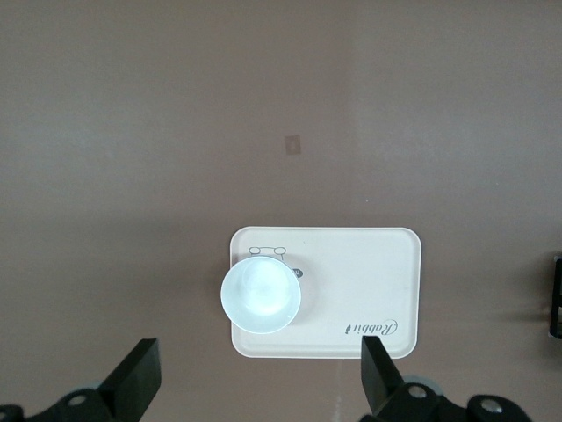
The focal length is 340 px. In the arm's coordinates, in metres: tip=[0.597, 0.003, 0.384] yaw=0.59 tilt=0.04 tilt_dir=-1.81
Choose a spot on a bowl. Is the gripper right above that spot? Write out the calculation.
Bowl: at (259, 295)
Going straight down, the gripper lands at: (285, 224)
Offset right in the image ~ -0.044 m
Offset up in the image ~ -0.110 m
Image right, in the arm's axes = (cos(yaw), sin(yaw)) = (cos(0.59), sin(0.59)) = (0.831, 0.556)
Image up, in the arm's axes = (-sin(yaw), cos(yaw)) = (-0.556, 0.831)
Move = offset right * image right + offset up * image up = -0.044 * (0.831, 0.556) + (-0.110) * (-0.556, 0.831) = (0.025, -0.116) m
New position = tip + move = (0.597, 0.003) + (0.025, -0.116) = (0.622, -0.113) m
Distance to move = sqrt(0.025**2 + (-0.116)**2) = 0.119 m
Lined up (within 0.02 m)? 0.119 >= 0.02, so no
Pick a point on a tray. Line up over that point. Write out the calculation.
Tray: at (369, 272)
Going straight down, the gripper lands at: (285, 224)
Offset right in the image ~ 0.134 m
Offset up in the image ~ -0.082 m
Image right, in the arm's axes = (cos(yaw), sin(yaw)) = (cos(0.59), sin(0.59)) = (0.831, 0.556)
Image up, in the arm's axes = (-sin(yaw), cos(yaw)) = (-0.556, 0.831)
Move = offset right * image right + offset up * image up = 0.134 * (0.831, 0.556) + (-0.082) * (-0.556, 0.831) = (0.157, 0.006) m
New position = tip + move = (0.597, 0.003) + (0.157, 0.006) = (0.754, 0.009) m
Distance to move = sqrt(0.157**2 + 0.006**2) = 0.157 m
Lined up before the move (within 0.02 m)? 0.157 >= 0.02, so no
